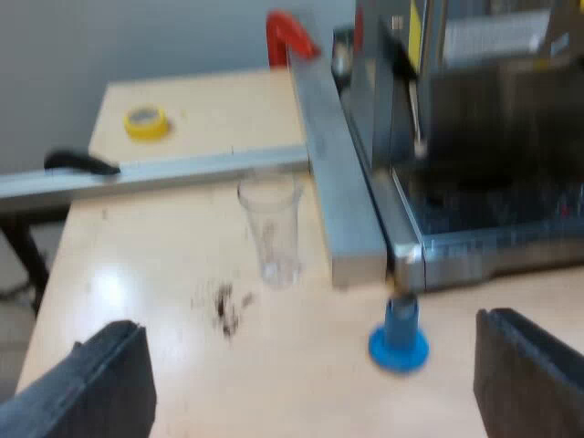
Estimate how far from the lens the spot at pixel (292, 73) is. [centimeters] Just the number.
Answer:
75
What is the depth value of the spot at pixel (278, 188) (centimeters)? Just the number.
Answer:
49
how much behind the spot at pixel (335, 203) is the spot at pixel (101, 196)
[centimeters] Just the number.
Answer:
10
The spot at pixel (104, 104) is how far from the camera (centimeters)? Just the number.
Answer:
80
